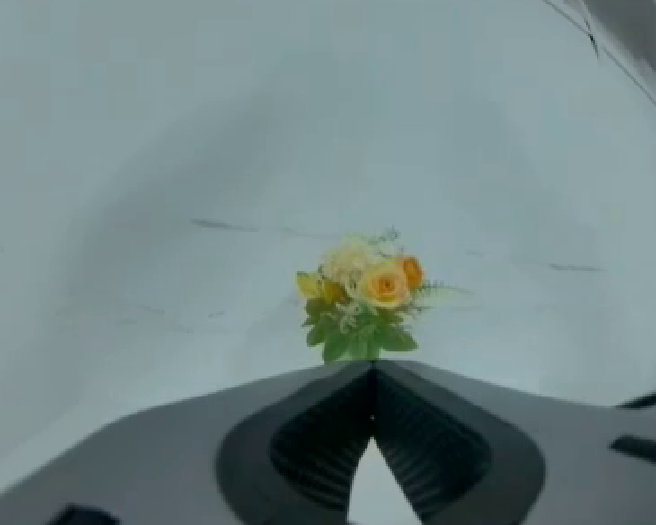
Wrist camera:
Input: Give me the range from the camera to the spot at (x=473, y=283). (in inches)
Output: 16.9 inches
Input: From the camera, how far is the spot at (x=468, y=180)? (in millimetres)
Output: 422 millimetres
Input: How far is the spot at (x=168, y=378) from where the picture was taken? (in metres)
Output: 0.338 metres
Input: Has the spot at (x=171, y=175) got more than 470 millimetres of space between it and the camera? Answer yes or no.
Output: no
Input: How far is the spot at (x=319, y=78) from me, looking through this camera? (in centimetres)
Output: 36.8 centimetres
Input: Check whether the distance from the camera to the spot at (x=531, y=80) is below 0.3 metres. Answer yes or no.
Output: no
